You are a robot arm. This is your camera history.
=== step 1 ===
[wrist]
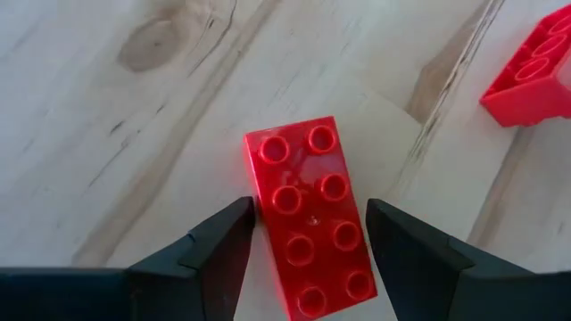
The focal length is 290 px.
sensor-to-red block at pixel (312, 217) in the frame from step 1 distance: 8.7 cm
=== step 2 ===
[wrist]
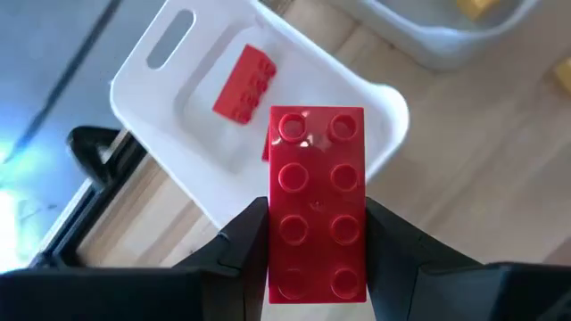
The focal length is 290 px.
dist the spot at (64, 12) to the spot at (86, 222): 171.5 cm
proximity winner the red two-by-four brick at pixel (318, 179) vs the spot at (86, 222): The red two-by-four brick at pixel (318, 179)
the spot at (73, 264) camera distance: 32.8 cm
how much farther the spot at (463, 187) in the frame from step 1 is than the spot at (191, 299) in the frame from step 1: 7.3 cm
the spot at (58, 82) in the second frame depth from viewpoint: 146.6 cm
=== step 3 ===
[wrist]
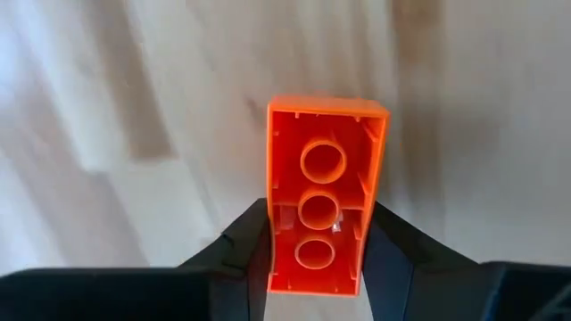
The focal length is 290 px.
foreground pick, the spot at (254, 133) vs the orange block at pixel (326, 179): The orange block at pixel (326, 179)
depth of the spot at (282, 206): 9.3 cm
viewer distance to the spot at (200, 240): 12.7 cm
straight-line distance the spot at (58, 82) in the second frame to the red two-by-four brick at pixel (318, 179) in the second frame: 186.5 cm
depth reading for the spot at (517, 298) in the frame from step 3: 3.9 cm
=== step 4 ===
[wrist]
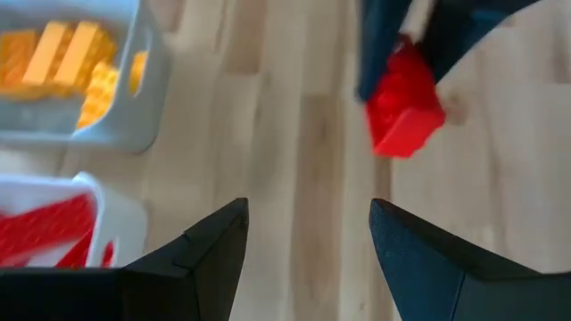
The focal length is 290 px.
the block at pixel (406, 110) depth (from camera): 12.6 cm
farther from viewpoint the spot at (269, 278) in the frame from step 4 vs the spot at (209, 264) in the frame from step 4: The spot at (269, 278) in the frame from step 4
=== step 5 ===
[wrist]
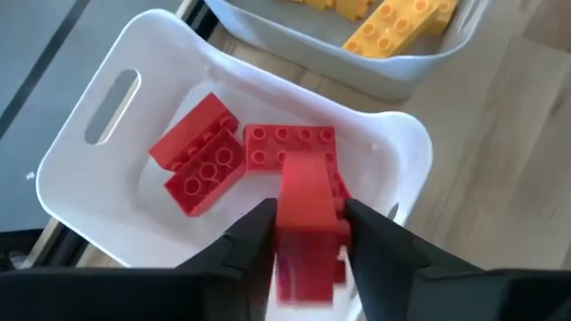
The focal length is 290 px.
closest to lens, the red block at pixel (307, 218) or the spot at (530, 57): The red block at pixel (307, 218)
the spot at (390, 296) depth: 6.9 cm
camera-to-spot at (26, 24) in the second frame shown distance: 156.5 cm
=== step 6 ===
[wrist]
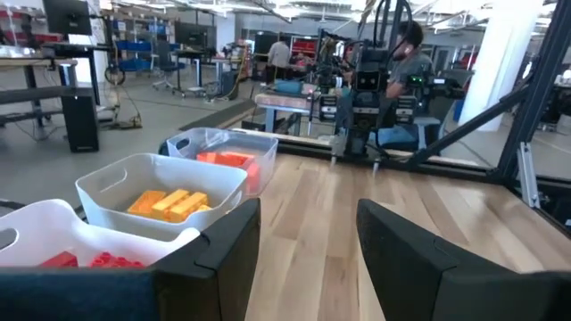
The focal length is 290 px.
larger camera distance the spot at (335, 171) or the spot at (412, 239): The spot at (335, 171)
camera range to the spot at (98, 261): 28.1 cm
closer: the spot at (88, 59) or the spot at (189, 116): The spot at (88, 59)
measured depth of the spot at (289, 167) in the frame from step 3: 8.9 cm
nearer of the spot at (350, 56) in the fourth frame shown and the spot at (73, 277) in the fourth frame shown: The spot at (73, 277) in the fourth frame shown
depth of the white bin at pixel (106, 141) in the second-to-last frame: 21.1 cm
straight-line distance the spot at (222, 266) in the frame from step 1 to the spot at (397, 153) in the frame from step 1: 8.4 cm
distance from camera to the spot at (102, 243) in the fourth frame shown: 19.4 cm
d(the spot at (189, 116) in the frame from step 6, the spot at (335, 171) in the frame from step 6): 406.8 cm
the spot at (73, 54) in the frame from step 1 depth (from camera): 9.8 cm
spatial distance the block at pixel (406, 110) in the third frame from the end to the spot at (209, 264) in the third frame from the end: 10.4 cm
